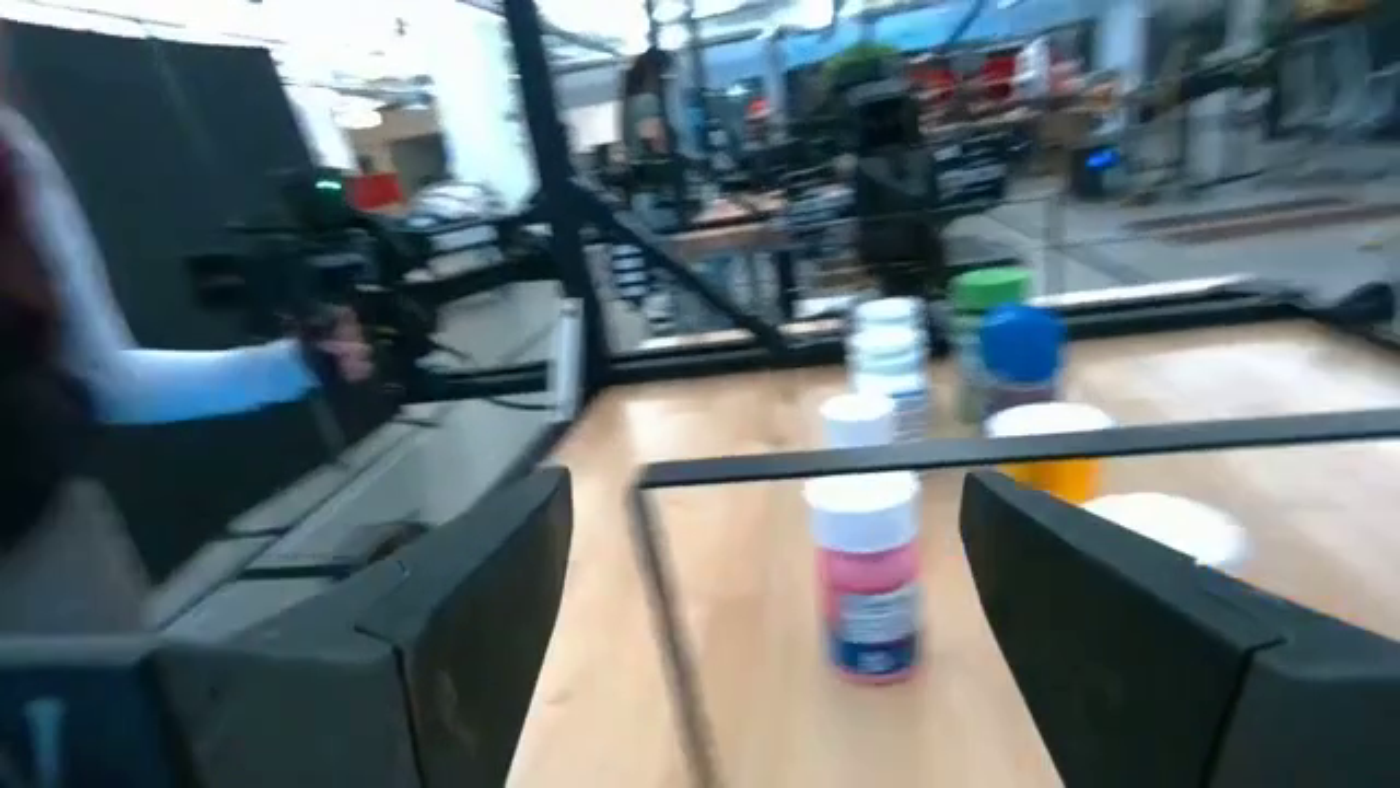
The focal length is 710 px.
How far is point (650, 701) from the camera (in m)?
0.351
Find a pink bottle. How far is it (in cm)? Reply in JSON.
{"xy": [862, 506], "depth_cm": 25.4}
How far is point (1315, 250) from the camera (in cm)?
288.4
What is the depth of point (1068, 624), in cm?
8.1
